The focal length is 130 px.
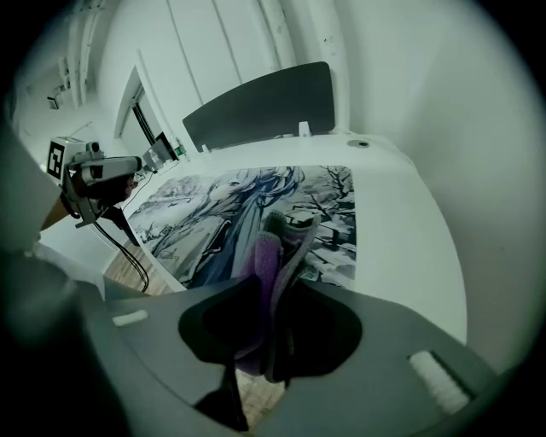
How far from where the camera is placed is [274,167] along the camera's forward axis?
1.009 feet

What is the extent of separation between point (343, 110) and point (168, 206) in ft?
2.144

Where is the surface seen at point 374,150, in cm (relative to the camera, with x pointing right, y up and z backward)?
(26.6, 16.7, -27.1)

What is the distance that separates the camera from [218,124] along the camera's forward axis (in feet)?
1.754

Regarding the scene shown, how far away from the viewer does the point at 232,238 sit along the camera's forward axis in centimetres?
18.0

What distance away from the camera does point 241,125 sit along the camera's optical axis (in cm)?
50.8

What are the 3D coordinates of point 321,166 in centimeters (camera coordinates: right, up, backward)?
(10.5, 10.5, -26.4)

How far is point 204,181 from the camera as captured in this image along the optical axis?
0.371 metres

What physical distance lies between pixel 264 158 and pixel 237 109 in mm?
313

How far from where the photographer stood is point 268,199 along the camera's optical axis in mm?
224

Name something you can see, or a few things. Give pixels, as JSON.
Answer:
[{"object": "purple cloth", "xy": [259, 259]}]

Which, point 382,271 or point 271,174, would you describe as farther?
point 271,174

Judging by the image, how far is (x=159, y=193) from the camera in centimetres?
45.5

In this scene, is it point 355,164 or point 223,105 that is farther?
point 223,105

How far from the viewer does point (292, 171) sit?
0.272 meters

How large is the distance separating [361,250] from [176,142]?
0.968 meters

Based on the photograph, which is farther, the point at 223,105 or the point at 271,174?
the point at 223,105

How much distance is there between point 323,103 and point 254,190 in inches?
15.32
